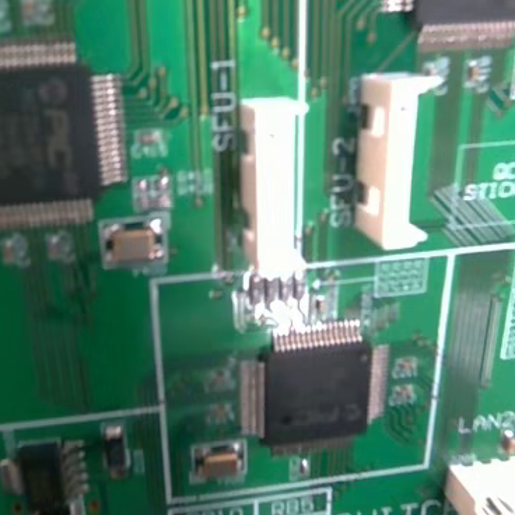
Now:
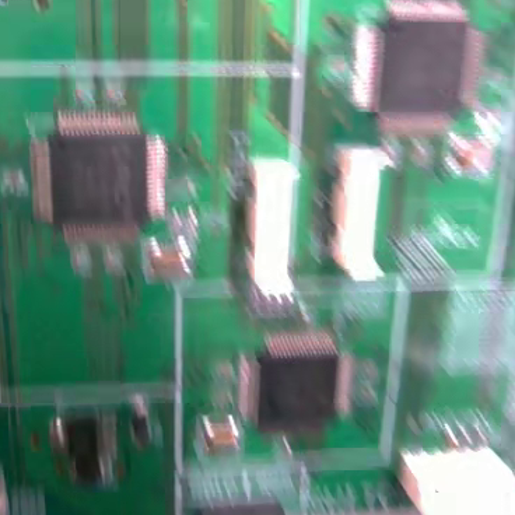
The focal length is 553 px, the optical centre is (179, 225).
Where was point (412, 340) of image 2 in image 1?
[460, 320]
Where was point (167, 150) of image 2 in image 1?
[121, 89]
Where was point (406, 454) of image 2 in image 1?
[454, 463]
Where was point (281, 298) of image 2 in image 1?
[290, 280]
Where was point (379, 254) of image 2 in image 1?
[418, 213]
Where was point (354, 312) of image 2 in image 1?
[385, 291]
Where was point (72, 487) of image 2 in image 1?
out of view
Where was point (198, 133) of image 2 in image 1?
[162, 60]
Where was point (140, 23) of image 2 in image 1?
out of view
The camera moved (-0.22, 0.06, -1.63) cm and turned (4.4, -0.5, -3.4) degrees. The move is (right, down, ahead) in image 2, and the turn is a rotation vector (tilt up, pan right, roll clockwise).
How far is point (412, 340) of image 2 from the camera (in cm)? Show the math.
In image 1: (460, 320)
Lens distortion: small
Without the rotation = (460, 320) rotated by (-4.4, 0.5, 3.4) degrees = (464, 382)
Shift in x = 464 − 412 = 52 px
Pixels from centre = 464 − 179 = 285 px
Depth = (focal length × move right − pixels from centre × move ahead) / shift = (553 × (-0.22) − 285 × (-1.63)) / 52 = (-121.66 − (-464.55)) / 52 = 342.89 / 52 = 6.6 cm
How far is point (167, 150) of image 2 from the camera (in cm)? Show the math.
In image 1: (121, 89)
Lens distortion: small
Without the rotation = (121, 89) rotated by (-4.4, 0.5, 3.4) degrees = (134, 130)
Shift in x = 134 − 167 = -33 px
Pixels from centre = 134 − 179 = -45 px
Depth = (focal length × move right − pixels from centre × move ahead) / shift = (553 × (-0.22) − (-45) × (-1.63)) / (-33) = (-121.66 − 73.35) / (-33) = -195.01 / (-33) = 5.9 cm
